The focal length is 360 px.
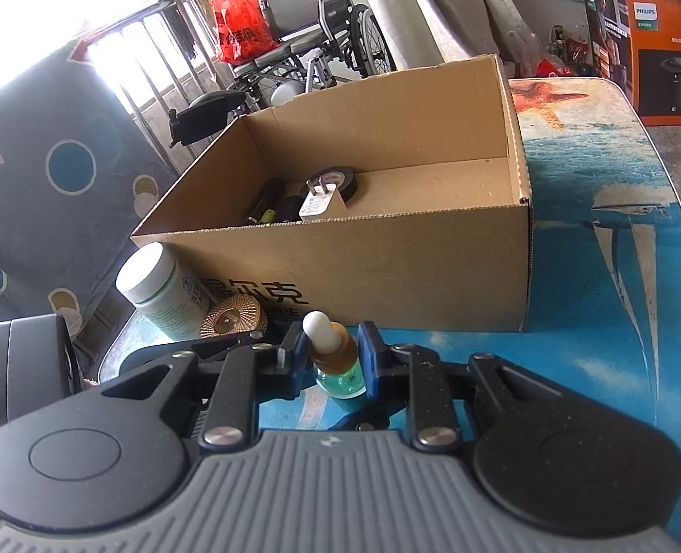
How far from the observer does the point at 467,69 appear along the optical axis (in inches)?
11.14

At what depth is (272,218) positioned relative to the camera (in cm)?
41.1

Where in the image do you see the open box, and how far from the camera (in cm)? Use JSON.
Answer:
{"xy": [399, 277], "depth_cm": 21.2}

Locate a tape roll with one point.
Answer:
[337, 178]

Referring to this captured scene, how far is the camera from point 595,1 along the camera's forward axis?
79.1cm

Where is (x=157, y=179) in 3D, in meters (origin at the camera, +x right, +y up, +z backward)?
(-0.801, 0.410, -1.405)

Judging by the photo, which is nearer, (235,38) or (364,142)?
(364,142)

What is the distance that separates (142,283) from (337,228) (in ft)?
0.518

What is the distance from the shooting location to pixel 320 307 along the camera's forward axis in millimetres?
269

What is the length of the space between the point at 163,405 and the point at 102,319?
1.463 metres

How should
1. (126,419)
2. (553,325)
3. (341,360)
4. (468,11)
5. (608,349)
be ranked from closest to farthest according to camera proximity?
1. (126,419)
2. (341,360)
3. (608,349)
4. (553,325)
5. (468,11)

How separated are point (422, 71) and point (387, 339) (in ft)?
0.809

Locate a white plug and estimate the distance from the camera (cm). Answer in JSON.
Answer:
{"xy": [317, 200], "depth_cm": 32.8}

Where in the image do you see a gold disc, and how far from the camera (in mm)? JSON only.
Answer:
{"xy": [230, 320], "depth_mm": 271}

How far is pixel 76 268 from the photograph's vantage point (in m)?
1.087

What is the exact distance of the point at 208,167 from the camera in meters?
0.367

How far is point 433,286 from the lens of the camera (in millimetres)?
209

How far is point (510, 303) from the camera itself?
202 millimetres

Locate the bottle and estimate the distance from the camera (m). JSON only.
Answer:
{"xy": [335, 365], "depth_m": 0.133}

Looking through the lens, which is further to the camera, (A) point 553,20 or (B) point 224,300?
(A) point 553,20

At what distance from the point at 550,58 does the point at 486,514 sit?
1.634 m

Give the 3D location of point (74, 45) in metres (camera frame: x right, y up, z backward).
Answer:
(-1.067, 0.892, -0.931)

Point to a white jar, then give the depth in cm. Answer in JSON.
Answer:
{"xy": [155, 288], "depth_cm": 25.1}
